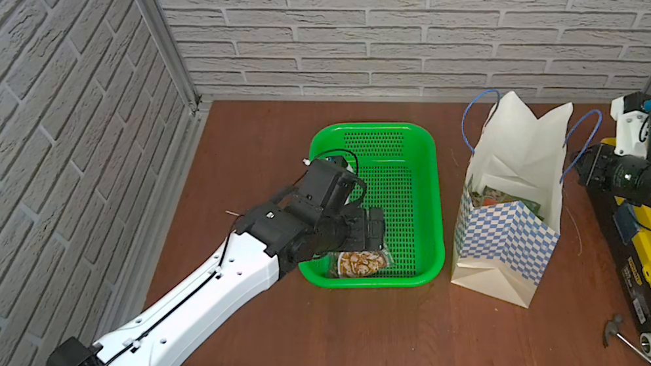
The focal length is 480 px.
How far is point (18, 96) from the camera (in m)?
0.685
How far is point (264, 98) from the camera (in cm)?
124.3
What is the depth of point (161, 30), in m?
1.074
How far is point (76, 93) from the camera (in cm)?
81.3
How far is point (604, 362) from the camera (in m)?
0.838
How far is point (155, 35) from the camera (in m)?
1.075
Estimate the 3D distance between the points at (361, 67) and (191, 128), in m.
0.456
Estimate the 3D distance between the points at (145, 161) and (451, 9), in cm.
75.5
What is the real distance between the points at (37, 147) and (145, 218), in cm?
36.9
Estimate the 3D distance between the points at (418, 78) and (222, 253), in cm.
79.8
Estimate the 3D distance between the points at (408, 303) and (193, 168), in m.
0.584
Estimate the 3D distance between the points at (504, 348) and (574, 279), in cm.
20.0
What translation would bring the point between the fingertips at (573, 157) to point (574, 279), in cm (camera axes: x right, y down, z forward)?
6.7, 24.3, 17.5
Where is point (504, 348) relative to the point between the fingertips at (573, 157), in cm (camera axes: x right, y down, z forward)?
-8.6, 34.7, 10.2
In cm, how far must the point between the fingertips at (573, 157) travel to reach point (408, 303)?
40.6
